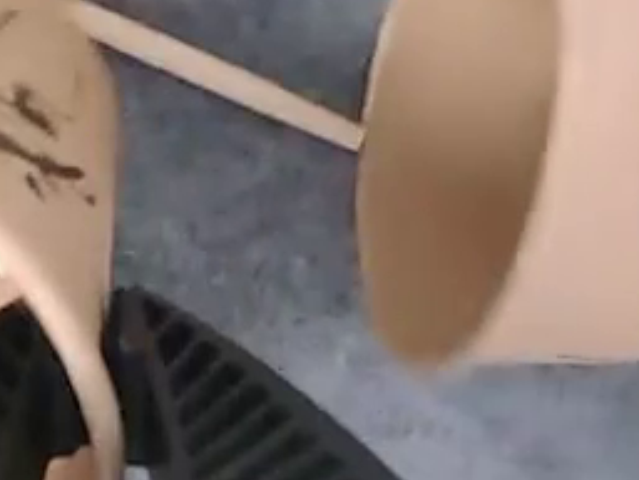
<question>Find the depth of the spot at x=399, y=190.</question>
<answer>19.4 cm</answer>
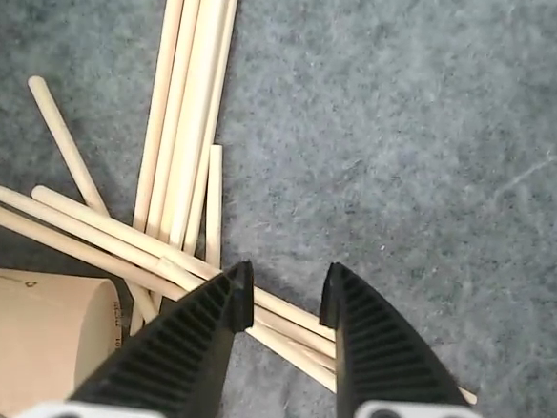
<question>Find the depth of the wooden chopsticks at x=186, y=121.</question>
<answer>16.4 cm</answer>
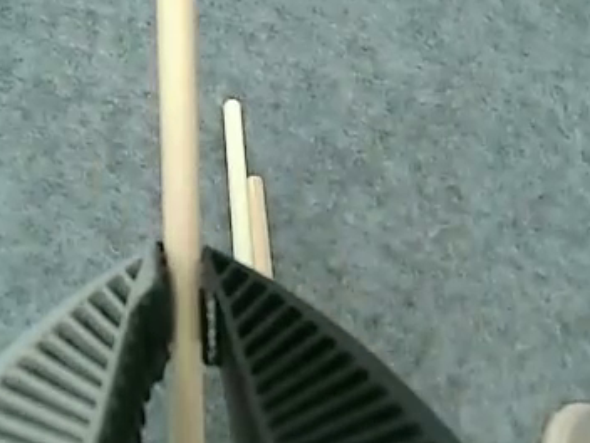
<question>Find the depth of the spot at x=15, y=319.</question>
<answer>18.6 cm</answer>
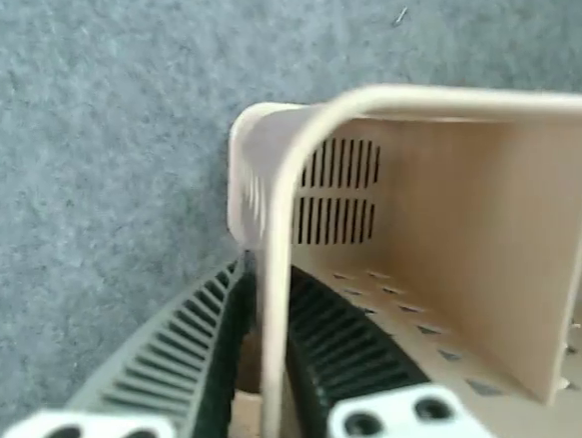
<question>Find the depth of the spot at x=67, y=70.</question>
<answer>20.2 cm</answer>
